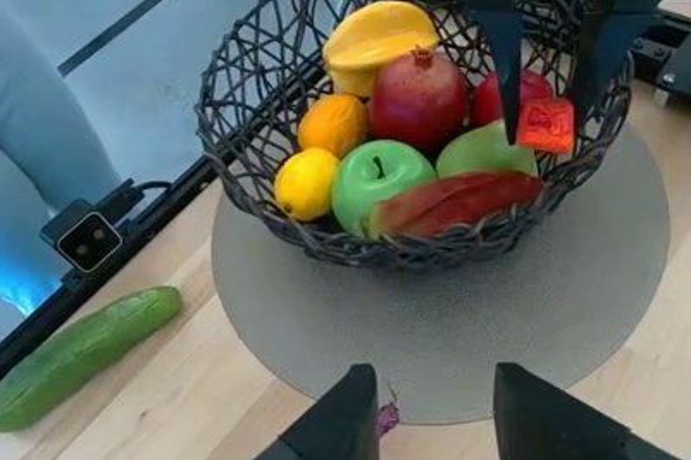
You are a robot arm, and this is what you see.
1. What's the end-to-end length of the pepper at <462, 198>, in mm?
Roughly 120 millimeters at its longest.
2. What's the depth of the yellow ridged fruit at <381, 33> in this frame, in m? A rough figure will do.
Approximately 0.46 meters.
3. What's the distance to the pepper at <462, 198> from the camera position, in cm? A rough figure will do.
The camera is 36 centimeters from the pepper at <462, 198>.
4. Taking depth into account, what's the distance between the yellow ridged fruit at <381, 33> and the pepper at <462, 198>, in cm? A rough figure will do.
It comes to 20 centimeters.
